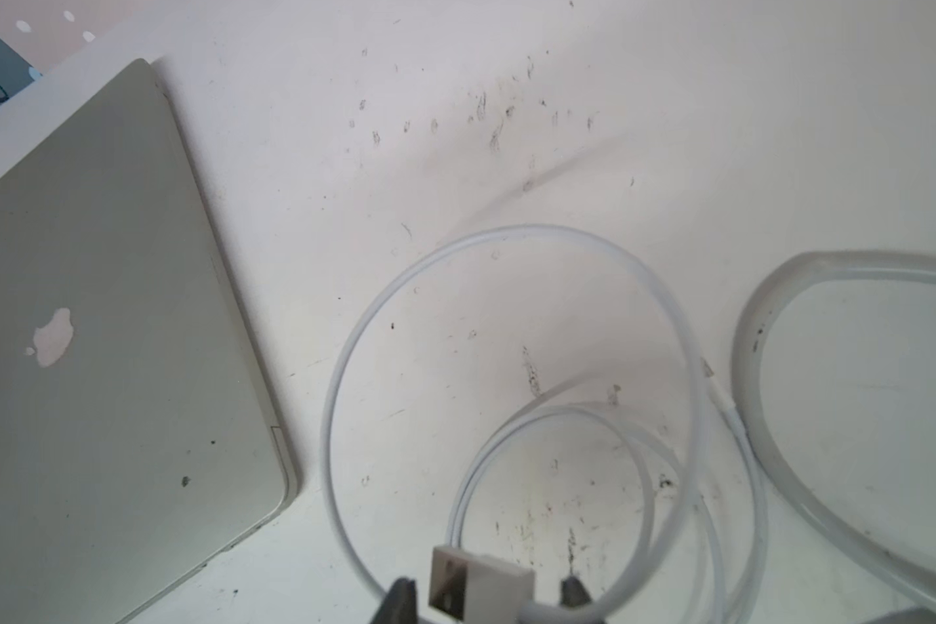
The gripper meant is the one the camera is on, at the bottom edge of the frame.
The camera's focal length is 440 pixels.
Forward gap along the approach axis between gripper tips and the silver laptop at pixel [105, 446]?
114 mm.
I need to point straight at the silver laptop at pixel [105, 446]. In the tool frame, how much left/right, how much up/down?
Left by 189 mm and down by 52 mm.
